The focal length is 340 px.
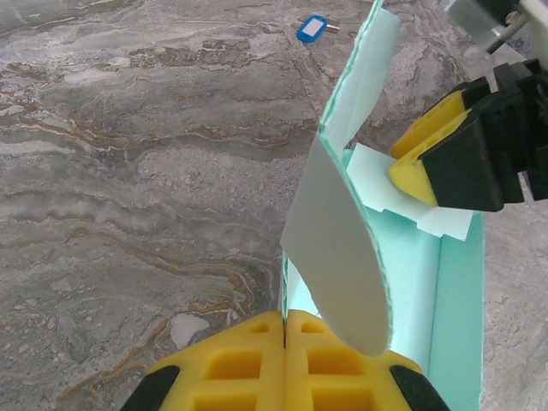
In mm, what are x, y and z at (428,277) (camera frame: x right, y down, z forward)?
(103, 49, 230)

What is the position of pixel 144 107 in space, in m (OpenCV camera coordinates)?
(-0.109, -0.080, 0.273)

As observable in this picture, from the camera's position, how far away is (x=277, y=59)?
0.34m

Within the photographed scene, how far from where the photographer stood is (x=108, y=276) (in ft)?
0.66

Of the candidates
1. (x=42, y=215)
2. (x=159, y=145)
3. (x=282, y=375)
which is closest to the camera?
(x=282, y=375)

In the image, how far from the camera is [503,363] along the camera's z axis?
0.23m

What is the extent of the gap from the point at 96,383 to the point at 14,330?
0.172ft

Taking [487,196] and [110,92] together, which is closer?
[487,196]

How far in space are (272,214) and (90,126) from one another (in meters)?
0.15

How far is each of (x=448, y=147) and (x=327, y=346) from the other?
0.16 metres

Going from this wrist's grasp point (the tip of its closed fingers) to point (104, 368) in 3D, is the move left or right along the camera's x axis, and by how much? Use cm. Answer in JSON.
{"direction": "left", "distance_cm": 9.5}

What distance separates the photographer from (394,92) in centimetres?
36.5

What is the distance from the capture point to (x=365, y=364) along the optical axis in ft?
0.21

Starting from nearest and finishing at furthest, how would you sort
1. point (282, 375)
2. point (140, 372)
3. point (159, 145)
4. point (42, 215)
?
1. point (282, 375)
2. point (140, 372)
3. point (42, 215)
4. point (159, 145)

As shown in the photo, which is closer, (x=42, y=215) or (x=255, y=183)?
(x=42, y=215)

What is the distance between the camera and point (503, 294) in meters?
0.26

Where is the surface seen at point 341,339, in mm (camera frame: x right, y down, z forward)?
(13, 28, 71)

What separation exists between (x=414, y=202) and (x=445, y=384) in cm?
11.5

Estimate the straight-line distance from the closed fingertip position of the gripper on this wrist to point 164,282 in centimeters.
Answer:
13.6

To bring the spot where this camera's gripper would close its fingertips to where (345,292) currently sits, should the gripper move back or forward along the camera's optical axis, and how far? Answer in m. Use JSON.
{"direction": "back", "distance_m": 0.032}

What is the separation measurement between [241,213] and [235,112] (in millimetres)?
101

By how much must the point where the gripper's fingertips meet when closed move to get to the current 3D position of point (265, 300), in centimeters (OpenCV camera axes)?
(-1.0, 2.6, 12.4)

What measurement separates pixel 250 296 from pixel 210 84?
195 mm

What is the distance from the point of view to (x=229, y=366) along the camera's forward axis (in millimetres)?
72

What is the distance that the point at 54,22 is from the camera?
0.972 feet

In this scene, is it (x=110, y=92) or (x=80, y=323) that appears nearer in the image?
(x=80, y=323)

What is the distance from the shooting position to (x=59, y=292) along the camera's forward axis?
7.53 inches
